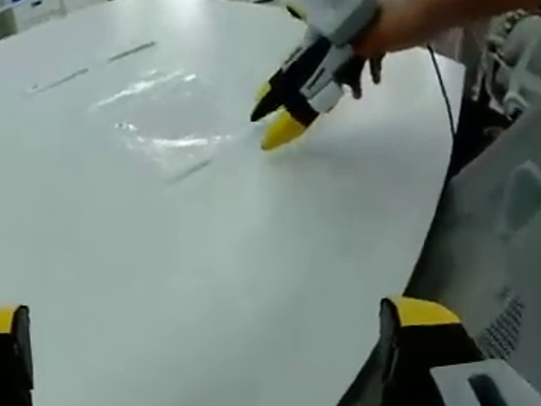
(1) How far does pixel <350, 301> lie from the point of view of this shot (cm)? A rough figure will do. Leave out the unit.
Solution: 23
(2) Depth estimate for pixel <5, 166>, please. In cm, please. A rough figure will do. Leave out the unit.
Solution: 29
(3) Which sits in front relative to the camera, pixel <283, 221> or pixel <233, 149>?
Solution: pixel <283, 221>
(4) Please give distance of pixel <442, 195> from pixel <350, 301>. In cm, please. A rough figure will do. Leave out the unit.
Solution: 20
